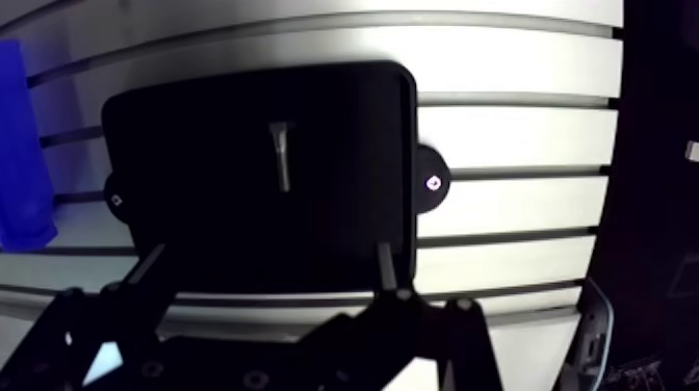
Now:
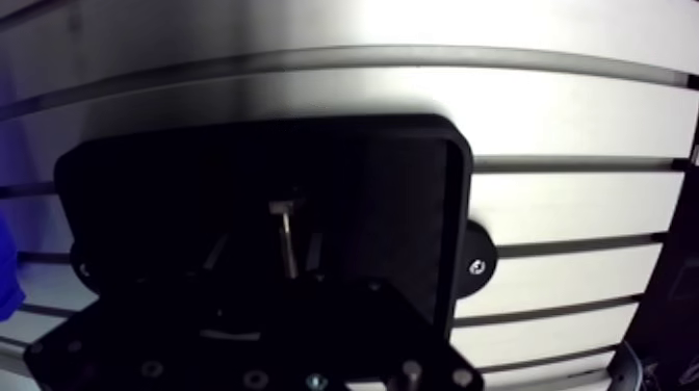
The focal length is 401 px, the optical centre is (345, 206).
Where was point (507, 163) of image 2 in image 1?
[452, 100]
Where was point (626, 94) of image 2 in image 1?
[551, 43]
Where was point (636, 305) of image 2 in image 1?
[593, 238]
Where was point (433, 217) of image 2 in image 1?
[394, 141]
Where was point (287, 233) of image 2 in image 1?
[282, 152]
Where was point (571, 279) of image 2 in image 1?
[523, 205]
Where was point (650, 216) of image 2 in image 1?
[591, 149]
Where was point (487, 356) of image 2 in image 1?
[451, 280]
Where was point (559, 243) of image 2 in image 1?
[507, 171]
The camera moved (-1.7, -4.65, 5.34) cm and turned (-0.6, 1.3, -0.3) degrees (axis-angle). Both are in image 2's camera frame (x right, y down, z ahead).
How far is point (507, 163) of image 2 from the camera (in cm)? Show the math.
Match in image 1: (452, 100)
Lens distortion: too large to triangulate
Estimated depth ≈ 18.2 cm
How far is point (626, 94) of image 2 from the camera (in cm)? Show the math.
Match in image 1: (551, 43)
Lens distortion: too large to triangulate
Estimated depth ≈ 15.7 cm
